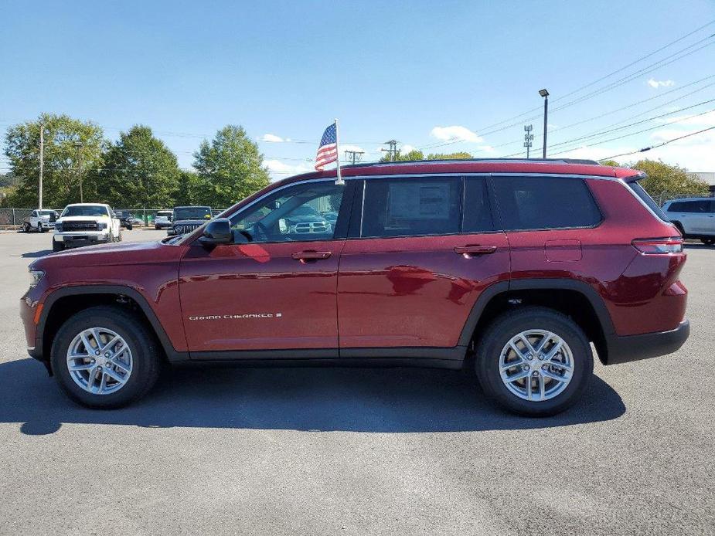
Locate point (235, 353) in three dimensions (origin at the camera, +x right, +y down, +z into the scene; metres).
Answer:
(-0.92, 0.64, 4.09)

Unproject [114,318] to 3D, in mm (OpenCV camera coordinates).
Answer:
(-1853, 385, 4125)

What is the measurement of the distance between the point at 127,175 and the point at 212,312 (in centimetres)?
8298

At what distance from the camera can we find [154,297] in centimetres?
407

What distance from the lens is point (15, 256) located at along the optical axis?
1880cm

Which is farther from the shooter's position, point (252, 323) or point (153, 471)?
point (252, 323)

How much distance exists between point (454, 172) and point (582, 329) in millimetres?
1572

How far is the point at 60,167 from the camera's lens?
251ft

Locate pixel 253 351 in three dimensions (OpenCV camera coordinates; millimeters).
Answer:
(-779, 631, 4078)

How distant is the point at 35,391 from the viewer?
181 inches

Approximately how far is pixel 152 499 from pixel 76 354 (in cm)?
180

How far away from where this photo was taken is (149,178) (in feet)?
260

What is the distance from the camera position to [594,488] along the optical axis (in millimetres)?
2930

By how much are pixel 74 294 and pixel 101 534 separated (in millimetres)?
2139

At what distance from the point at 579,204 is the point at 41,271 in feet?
13.6

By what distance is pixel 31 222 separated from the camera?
42.6m

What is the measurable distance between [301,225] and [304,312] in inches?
26.6

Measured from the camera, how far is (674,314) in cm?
398

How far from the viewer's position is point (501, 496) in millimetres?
2861

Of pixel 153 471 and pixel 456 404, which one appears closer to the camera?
pixel 153 471

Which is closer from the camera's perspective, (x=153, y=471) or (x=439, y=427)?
(x=153, y=471)
